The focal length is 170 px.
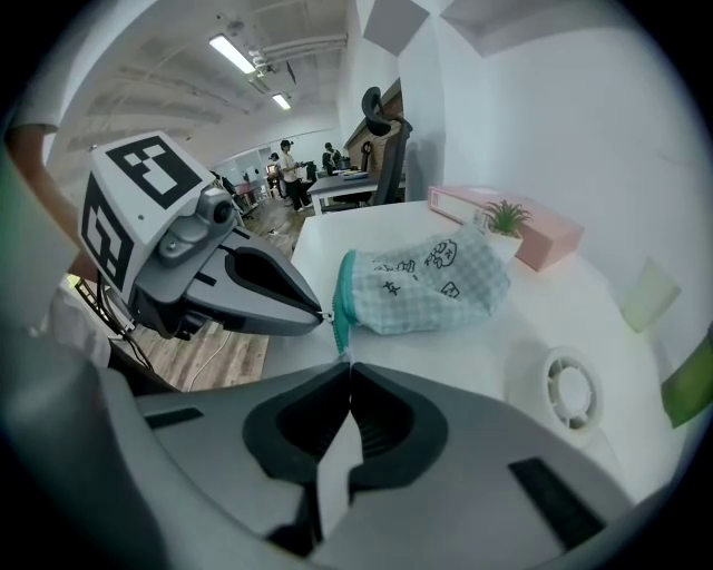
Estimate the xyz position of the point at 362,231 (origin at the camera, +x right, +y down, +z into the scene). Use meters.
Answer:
(0.015, -0.110, 0.352)

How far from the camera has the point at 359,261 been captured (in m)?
0.21

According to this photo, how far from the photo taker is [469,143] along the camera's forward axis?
1.450 ft

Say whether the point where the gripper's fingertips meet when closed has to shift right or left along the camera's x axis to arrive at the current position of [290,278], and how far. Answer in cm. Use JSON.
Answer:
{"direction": "left", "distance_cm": 5.0}

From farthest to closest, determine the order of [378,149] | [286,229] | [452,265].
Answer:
[286,229] → [378,149] → [452,265]

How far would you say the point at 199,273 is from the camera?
0.281 feet

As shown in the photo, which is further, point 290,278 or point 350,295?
point 350,295

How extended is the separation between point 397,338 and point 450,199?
1.150 ft

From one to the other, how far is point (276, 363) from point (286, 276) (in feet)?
0.27

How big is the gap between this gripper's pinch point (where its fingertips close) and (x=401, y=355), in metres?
0.06

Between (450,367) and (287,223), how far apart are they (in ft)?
11.91

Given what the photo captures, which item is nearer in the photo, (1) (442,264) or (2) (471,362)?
(2) (471,362)

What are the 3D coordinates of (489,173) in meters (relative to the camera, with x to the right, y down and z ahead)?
(0.524, -0.426, 0.482)

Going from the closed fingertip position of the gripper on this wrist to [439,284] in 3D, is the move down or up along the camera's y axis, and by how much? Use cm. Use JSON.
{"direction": "up", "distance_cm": 5.0}

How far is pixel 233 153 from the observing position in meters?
3.48

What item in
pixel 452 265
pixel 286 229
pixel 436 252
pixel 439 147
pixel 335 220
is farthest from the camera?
pixel 286 229

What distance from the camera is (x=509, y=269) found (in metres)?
0.20

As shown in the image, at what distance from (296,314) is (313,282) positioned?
112 millimetres

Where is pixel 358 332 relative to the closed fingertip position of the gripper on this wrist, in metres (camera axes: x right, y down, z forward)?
(0.010, -0.004, 0.053)

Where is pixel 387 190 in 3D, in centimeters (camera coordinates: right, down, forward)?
(11.9, -34.2, 58.0)

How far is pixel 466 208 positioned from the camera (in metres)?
0.30

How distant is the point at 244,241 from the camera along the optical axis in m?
0.13

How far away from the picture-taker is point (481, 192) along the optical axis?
1.065 feet

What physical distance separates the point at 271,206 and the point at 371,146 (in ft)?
11.77

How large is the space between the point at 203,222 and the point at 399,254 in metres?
0.21

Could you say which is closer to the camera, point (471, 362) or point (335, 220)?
point (471, 362)

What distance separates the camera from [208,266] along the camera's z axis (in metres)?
0.09
